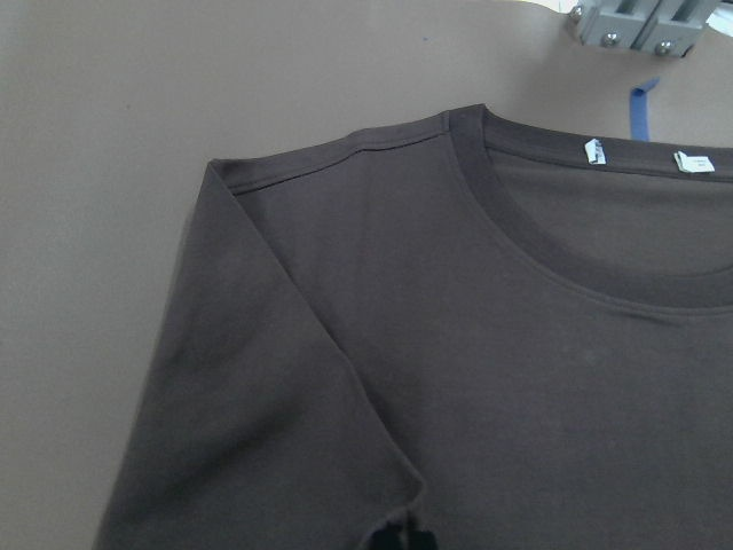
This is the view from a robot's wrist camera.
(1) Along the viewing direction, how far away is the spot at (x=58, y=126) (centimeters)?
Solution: Approximately 27.7cm.
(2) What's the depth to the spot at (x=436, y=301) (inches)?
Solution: Close to 9.7in.
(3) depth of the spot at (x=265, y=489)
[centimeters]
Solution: It's 20.5cm away.
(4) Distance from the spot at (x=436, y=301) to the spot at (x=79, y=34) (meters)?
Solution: I get 0.256m.
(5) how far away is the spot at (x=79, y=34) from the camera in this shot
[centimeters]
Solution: About 30.5cm from the camera.
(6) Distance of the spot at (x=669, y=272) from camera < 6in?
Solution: No
